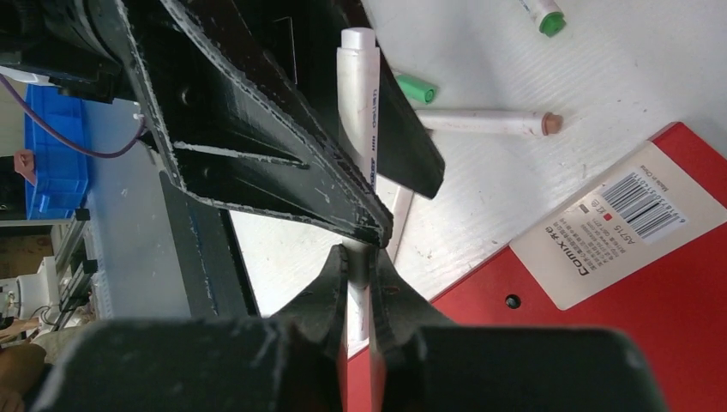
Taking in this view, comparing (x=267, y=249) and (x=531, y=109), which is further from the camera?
(x=267, y=249)

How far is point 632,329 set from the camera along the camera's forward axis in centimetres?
16.9

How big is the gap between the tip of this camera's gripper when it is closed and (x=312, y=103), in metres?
0.068

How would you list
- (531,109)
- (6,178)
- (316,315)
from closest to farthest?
(316,315), (531,109), (6,178)

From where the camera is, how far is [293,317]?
77 millimetres

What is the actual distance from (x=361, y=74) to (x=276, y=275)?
0.295 meters

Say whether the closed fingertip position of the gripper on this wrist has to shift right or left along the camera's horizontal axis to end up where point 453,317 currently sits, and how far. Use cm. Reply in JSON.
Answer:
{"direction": "right", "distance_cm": 5.5}

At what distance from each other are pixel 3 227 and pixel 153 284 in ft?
7.880

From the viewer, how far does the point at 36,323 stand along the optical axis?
938 mm

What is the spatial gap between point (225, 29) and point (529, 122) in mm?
165

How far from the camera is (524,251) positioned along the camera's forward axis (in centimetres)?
19.7

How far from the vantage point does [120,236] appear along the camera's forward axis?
67.9cm

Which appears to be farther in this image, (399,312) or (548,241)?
(548,241)

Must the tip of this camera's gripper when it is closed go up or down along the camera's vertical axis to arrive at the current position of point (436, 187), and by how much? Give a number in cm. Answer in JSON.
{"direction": "up", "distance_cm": 2.6}

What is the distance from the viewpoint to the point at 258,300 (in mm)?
389

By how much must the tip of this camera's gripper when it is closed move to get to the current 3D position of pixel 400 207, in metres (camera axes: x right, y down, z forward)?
(0.027, -0.019, 0.116)

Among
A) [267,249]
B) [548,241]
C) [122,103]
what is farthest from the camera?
[122,103]

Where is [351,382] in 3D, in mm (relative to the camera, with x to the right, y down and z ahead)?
(-2, 33, 69)

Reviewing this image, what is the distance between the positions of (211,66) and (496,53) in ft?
0.580

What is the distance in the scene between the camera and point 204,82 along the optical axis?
0.124m

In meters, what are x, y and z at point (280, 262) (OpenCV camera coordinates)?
(-0.082, 0.052, 0.365)

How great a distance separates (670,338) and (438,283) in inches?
4.92

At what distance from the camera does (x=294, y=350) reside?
0.035m

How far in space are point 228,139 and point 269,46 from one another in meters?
0.049

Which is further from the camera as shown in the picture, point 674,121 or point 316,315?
point 674,121

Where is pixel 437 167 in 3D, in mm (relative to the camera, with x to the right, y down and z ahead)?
(29, -16, 144)

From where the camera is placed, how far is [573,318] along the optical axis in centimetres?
18.4
